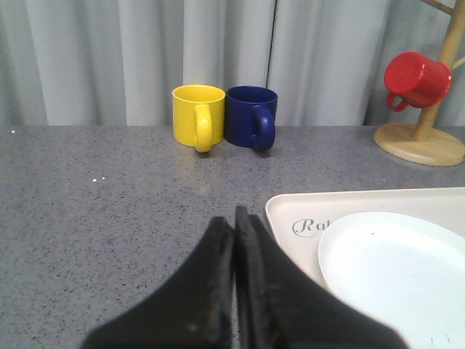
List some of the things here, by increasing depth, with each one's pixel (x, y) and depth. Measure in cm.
white plate: [406, 273]; 36.9 cm
white rectangular tray: [297, 222]; 43.3 cm
red mug: [421, 82]; 51.3 cm
yellow mug: [198, 110]; 54.6 cm
dark blue mug: [251, 110]; 56.3 cm
wooden mug tree: [421, 142]; 62.4 cm

